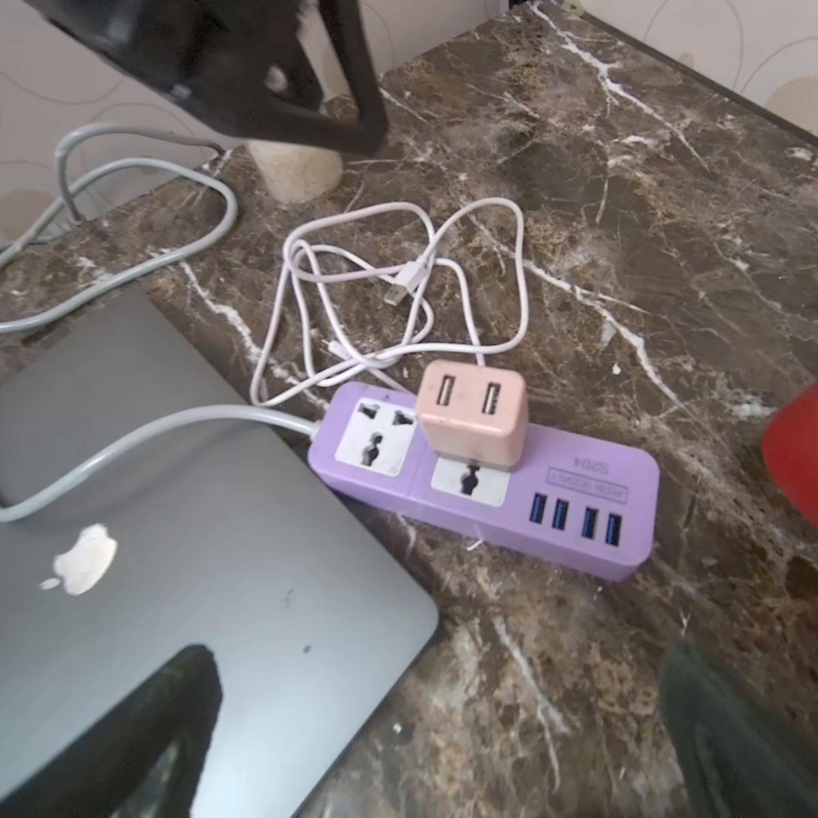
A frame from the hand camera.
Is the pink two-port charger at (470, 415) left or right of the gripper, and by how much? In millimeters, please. Right: 10 millimeters.
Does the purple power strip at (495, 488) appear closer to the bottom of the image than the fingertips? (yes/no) No.
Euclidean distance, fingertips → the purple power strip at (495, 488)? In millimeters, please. Approx. 113 millimeters.
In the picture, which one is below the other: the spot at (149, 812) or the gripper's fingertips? The spot at (149, 812).
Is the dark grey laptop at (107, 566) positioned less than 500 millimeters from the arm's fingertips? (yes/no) Yes.
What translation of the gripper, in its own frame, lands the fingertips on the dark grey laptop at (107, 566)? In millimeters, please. Left: 167 millimeters, then down: 81 millimeters, then forward: 107 millimeters.
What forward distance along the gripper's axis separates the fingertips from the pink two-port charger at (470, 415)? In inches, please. Approx. 3.5 inches.
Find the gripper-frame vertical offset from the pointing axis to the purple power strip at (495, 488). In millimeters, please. Down: 34 millimeters.
